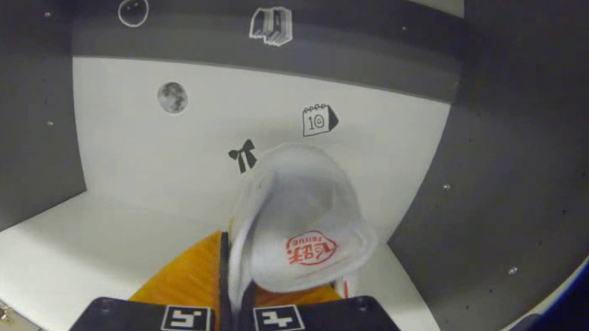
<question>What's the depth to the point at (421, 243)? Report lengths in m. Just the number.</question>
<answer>0.298</answer>
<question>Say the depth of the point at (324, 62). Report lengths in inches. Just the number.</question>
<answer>9.9</answer>
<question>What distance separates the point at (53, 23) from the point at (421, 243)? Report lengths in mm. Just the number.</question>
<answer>547</answer>
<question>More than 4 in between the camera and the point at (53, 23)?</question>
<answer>Yes.</answer>
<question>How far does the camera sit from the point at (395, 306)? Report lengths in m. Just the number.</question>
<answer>0.245</answer>
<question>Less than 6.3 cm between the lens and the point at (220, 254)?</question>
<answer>No.</answer>
